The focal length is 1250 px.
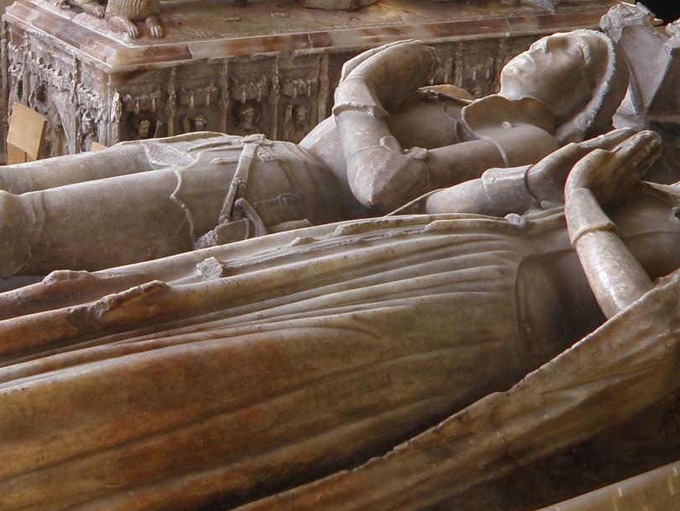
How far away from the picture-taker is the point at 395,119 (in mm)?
2904

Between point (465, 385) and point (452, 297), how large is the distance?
149 millimetres

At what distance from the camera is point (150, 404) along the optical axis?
181 centimetres

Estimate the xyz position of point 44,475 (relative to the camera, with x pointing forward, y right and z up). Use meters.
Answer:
(1.74, -0.41, -0.30)

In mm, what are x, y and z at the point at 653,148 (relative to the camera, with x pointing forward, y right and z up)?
(2501, 621, 214)

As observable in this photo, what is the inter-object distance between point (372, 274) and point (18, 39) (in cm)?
410

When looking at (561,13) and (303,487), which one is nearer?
(303,487)

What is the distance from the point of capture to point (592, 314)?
238 cm

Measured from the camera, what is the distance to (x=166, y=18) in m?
5.29

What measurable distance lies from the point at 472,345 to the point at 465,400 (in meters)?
0.09

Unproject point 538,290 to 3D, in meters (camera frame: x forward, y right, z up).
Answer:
(2.32, 0.36, -0.06)

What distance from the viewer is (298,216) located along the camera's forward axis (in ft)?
8.58

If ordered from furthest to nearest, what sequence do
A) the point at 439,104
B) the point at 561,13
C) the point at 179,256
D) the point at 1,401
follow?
the point at 561,13 > the point at 439,104 > the point at 179,256 > the point at 1,401

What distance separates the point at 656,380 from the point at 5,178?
4.30ft

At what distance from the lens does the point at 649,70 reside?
314 cm

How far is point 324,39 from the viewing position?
5.34m

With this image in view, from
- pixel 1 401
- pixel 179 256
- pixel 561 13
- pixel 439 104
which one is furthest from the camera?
pixel 561 13

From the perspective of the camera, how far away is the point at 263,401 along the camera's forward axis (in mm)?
1917

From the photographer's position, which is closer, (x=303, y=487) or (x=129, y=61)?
(x=303, y=487)

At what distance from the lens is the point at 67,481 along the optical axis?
1.75 metres

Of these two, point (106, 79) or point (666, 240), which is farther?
point (106, 79)

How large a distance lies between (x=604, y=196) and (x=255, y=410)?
90 cm

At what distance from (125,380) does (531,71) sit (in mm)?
1595
